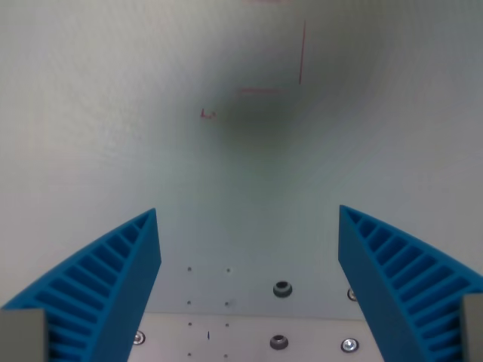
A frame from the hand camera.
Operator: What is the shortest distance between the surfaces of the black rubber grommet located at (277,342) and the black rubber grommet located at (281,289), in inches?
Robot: 1.6
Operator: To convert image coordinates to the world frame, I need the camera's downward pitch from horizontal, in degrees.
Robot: 71
